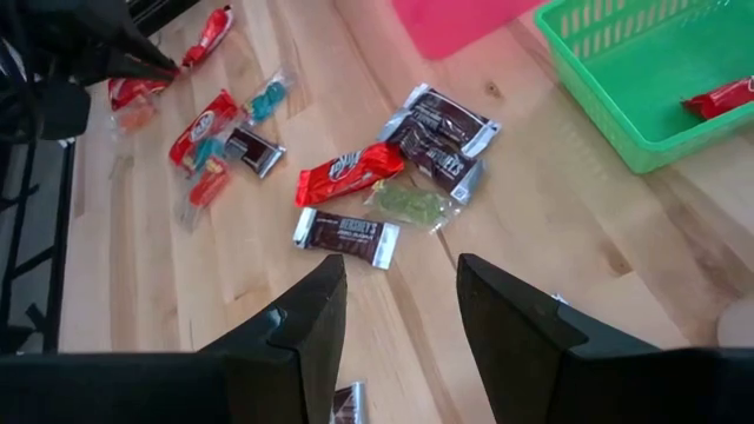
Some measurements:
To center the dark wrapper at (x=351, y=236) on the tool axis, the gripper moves 1.1 inches left and 2.3 inches down.
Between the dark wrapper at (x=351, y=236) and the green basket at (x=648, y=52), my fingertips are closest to the dark wrapper.
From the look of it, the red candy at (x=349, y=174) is 11.1 inches from the camera.
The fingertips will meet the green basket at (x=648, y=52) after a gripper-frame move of 6.5 inches right, 2.5 inches up and 6.7 inches forward.
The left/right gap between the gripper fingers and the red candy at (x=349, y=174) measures 1.2 inches left.
